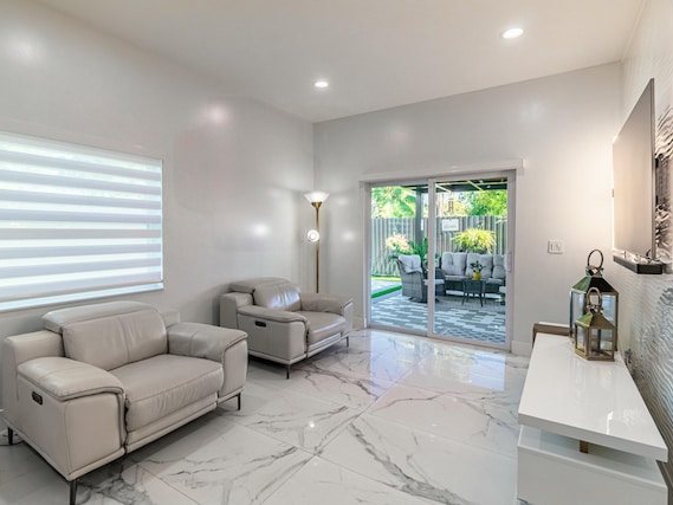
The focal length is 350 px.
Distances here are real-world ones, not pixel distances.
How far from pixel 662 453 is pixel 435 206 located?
3474 millimetres

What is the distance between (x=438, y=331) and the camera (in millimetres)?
4615

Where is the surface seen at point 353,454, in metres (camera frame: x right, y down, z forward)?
(0.10, 1.24, 2.17)

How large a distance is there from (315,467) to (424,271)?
3180 millimetres

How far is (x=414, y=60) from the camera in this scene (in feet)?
11.2

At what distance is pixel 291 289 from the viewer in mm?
4280

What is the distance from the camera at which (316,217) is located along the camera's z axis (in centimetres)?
521

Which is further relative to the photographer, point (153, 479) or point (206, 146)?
point (206, 146)

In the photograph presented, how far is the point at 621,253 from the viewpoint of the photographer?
2.98 metres

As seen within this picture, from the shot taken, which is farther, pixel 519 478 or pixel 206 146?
pixel 206 146

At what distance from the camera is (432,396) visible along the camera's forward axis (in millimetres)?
2959

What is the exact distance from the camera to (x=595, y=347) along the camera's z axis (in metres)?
2.27

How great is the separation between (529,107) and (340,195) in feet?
8.30

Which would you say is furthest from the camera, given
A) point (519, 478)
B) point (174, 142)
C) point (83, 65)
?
point (174, 142)

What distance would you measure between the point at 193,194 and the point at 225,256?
2.53ft

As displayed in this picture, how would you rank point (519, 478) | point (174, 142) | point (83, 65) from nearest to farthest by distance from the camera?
point (519, 478)
point (83, 65)
point (174, 142)

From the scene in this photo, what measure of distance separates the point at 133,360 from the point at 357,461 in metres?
1.69

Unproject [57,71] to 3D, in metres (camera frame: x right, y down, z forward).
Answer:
(-2.09, -1.35, 2.61)

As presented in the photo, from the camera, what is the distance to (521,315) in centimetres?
404

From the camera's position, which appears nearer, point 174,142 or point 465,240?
point 174,142

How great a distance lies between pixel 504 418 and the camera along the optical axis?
2621 millimetres

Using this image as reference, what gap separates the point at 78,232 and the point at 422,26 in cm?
318

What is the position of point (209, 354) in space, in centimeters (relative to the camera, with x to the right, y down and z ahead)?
(-91, 73, 253)
